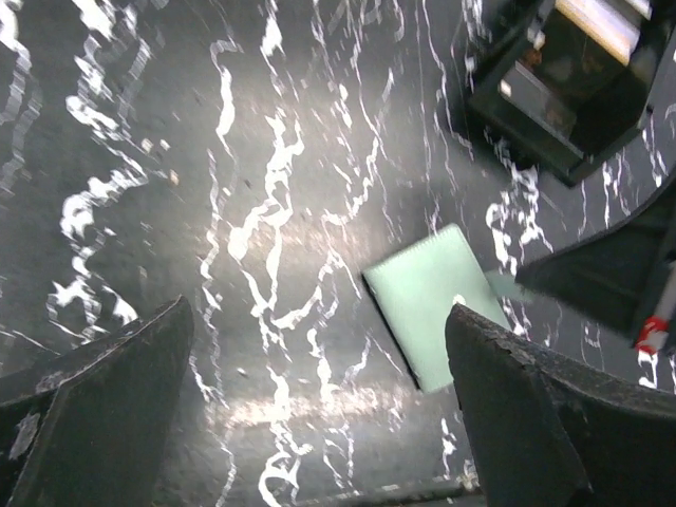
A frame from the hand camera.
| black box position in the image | (x=569, y=95) |
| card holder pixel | (x=420, y=296) |
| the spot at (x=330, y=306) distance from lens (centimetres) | 34 |
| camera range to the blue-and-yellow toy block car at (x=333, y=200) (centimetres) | Blue-and-yellow toy block car not visible. |
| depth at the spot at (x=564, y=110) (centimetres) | 42 |
